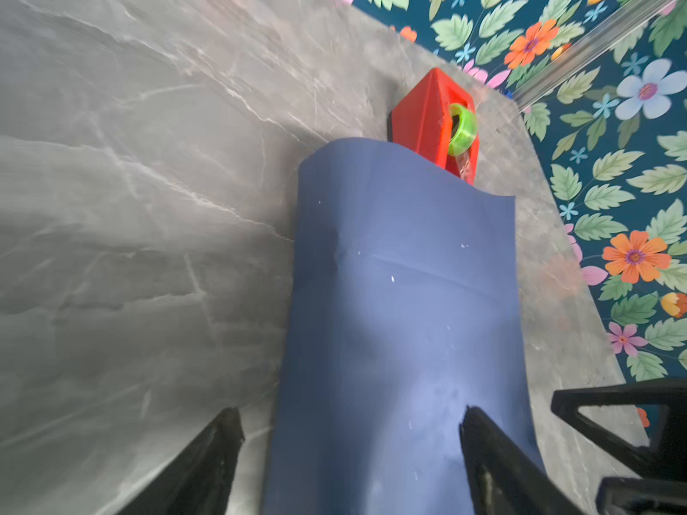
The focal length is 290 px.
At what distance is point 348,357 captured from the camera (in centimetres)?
11.9

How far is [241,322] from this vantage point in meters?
0.17

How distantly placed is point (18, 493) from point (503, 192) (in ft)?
1.68

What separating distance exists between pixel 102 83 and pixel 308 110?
137 millimetres

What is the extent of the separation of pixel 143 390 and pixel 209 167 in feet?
0.41

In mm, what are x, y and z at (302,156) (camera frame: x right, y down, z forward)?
(-33, -76, 235)

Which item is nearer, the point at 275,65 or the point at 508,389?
the point at 508,389

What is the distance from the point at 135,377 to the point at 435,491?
142mm

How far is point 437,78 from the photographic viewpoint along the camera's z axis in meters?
0.26

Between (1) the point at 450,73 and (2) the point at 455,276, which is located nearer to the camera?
(2) the point at 455,276

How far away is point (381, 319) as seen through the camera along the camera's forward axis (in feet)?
0.41

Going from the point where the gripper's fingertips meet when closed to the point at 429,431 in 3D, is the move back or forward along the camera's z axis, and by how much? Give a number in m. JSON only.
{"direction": "forward", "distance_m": 0.028}

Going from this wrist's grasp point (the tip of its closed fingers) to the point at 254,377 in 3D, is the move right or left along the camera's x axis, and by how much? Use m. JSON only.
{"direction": "left", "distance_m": 0.053}

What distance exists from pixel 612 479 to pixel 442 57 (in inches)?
21.99

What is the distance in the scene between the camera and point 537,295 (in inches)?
15.40

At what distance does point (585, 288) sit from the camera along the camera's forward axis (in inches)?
19.91

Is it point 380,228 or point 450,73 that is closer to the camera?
point 380,228

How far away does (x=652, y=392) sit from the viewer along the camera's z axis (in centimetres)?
17.8

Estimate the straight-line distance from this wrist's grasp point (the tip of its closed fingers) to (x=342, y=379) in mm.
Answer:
23

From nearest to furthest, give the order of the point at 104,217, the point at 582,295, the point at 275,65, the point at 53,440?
the point at 53,440, the point at 104,217, the point at 275,65, the point at 582,295

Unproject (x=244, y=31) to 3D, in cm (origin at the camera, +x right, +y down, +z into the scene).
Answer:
(-8.1, -17.2, 24.1)

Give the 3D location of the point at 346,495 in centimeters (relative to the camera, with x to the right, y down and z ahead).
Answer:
(0.1, 7.8, 10.1)

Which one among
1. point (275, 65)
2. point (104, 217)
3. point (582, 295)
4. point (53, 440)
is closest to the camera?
point (53, 440)

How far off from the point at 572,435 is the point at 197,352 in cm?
42.3

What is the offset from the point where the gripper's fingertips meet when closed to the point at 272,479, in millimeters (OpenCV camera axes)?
(-37, 48, 45)

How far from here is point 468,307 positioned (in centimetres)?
15.7

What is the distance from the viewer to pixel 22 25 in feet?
0.52
